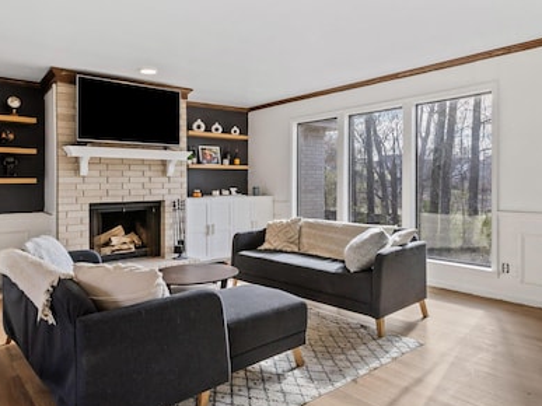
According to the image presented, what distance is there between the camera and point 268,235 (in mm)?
4660

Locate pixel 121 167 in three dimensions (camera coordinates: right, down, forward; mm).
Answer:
(-1814, -440, 5275)

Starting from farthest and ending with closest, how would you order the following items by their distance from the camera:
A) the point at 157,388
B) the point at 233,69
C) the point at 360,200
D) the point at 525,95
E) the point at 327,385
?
the point at 360,200
the point at 233,69
the point at 525,95
the point at 327,385
the point at 157,388

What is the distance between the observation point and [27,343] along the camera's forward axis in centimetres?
257

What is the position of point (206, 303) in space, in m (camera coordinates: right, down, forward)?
(-0.32, 0.50, 2.20)

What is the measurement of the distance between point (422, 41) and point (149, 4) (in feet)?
7.60

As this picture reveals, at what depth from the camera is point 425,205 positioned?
4829mm

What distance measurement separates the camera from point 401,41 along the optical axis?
147 inches

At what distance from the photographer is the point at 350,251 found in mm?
3416

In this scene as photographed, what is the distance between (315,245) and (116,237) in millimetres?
2623

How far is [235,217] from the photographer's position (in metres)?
6.39

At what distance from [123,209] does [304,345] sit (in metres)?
3.25

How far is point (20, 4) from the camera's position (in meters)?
2.96

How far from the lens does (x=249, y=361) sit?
8.15 ft

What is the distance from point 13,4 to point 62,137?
200cm

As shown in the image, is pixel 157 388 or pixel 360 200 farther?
pixel 360 200

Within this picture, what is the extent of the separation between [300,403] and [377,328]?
1127mm

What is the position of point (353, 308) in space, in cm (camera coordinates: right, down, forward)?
(64, 82, 338)

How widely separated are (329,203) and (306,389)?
378 centimetres

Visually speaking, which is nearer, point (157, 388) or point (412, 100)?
point (157, 388)

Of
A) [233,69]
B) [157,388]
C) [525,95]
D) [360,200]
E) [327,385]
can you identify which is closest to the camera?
[157,388]

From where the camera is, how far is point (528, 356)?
9.53 feet

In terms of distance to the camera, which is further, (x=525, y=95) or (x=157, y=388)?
(x=525, y=95)
